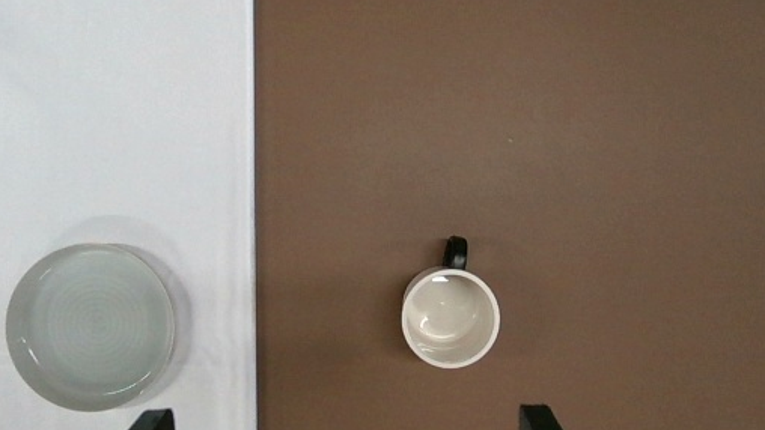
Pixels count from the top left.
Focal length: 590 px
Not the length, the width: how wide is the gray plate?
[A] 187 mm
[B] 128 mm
[A]
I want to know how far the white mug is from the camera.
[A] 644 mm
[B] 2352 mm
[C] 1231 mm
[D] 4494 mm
[A]
